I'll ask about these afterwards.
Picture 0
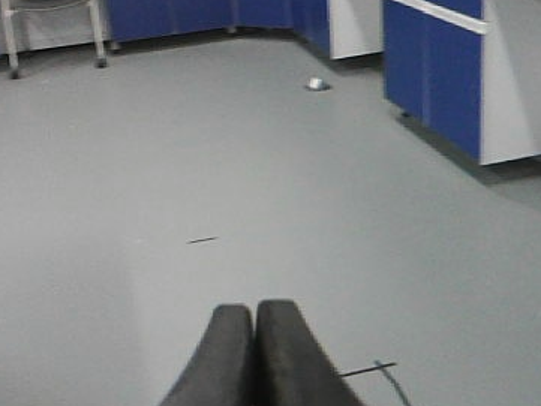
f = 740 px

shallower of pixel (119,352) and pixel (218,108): Pixel (119,352)
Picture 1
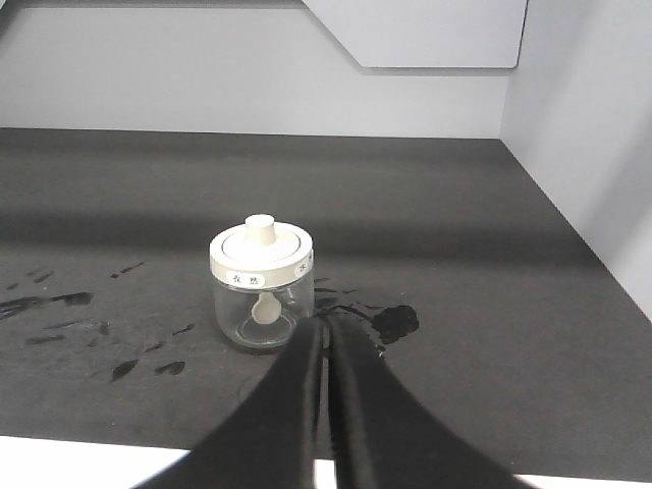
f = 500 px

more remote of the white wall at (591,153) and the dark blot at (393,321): The white wall
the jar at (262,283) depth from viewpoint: 36 centimeters
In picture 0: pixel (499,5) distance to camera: 209 centimeters
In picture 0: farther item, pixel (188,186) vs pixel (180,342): Pixel (188,186)
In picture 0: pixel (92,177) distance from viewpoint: 265 centimeters
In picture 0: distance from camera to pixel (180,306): 188 centimeters
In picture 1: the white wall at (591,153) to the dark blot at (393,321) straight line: 31 centimeters
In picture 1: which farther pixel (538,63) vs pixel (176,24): Pixel (176,24)
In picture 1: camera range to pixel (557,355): 40 centimeters
